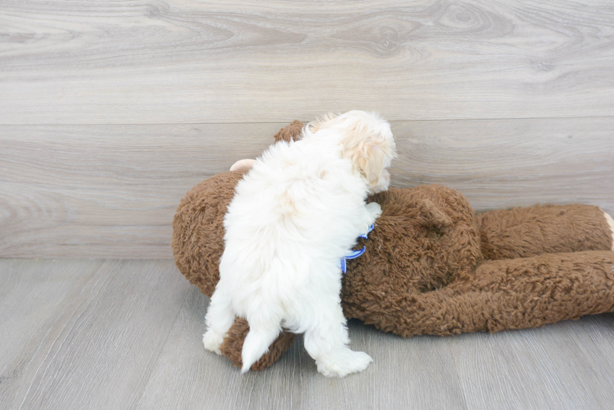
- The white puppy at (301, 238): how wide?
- Approx. 12.8 centimeters.
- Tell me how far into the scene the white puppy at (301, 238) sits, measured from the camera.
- Approx. 55.8 centimeters.
